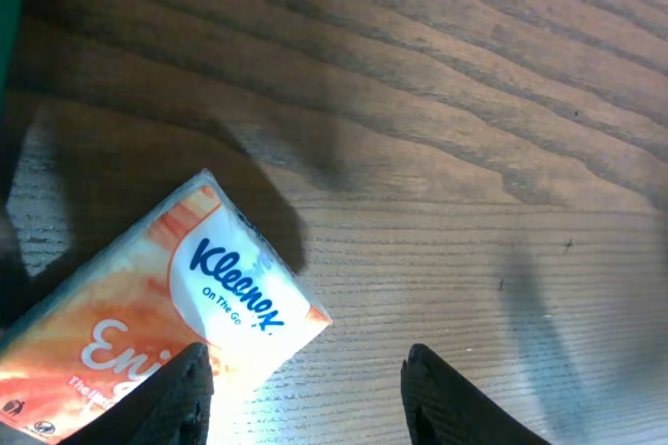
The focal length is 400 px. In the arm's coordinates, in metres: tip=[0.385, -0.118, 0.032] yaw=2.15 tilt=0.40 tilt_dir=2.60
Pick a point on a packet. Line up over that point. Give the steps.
Packet: pixel (189, 283)
Going straight down, the gripper lands at: (287, 344)
Error right in the image ≈ -0.022 m
Error up in the image ≈ 0.021 m
Image right, in the arm's axes = (cos(yaw), sin(yaw)) = (cos(2.15), sin(2.15)) = (-0.547, 0.837)
Image up, in the arm's axes = (-sin(yaw), cos(yaw)) = (-0.837, -0.547)
Move = error right × image right + error up × image up = -0.022 × (-0.547, 0.837) + 0.021 × (-0.837, -0.547) = (-0.006, -0.030) m
New position = tip + move = (0.385, -0.118) + (-0.006, -0.030) = (0.379, -0.148) m
Distance to move = √((-0.006)² + (-0.030)²) = 0.031 m
Lined up to begin with (within 0.02 m)? 0.031 ≥ 0.02, so no
